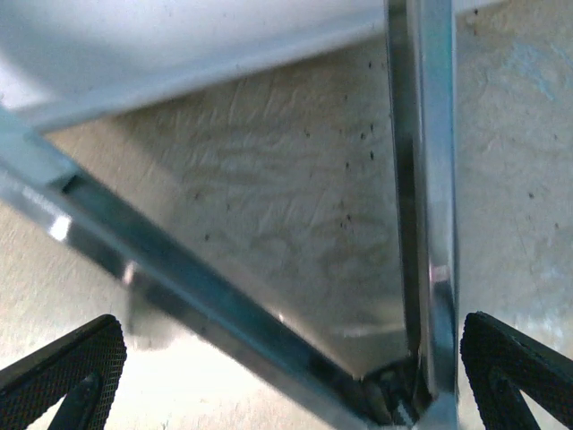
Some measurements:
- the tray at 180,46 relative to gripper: left 2.9 cm / up 7.0 cm / forward 2.7 cm
